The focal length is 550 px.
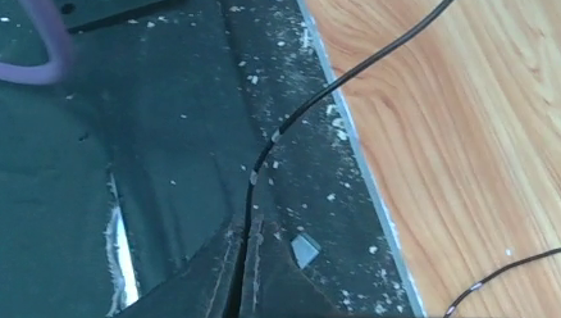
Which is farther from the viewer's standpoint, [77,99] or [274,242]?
[77,99]

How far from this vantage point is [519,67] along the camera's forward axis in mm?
233

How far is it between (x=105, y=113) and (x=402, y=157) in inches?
4.92

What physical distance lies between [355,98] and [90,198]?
0.381ft

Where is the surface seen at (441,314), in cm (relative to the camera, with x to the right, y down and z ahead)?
(5.8, 5.7, 20.1)

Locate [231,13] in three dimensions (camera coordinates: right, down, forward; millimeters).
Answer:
(-24, -71, 270)

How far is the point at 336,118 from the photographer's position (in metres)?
0.24

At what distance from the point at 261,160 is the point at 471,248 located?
8.8cm

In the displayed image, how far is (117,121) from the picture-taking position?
0.23 m

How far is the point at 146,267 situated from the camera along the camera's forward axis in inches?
8.22

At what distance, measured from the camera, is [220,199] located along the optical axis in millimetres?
218

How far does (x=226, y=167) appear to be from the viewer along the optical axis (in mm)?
223

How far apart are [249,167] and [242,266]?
118 millimetres

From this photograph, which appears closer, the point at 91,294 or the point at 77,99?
the point at 91,294

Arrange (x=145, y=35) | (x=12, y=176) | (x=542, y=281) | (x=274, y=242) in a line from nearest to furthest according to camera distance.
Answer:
(x=274, y=242), (x=542, y=281), (x=12, y=176), (x=145, y=35)

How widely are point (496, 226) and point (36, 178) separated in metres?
0.18

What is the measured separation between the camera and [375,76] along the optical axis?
0.23 m

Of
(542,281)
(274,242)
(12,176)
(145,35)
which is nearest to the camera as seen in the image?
(274,242)

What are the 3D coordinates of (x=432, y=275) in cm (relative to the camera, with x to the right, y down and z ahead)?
(5.6, 4.3, 20.6)

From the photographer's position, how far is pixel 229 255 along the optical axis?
11.3 cm

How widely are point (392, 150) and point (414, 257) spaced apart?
0.142ft

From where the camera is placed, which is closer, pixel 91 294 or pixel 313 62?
pixel 91 294

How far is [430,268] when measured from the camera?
0.21 metres
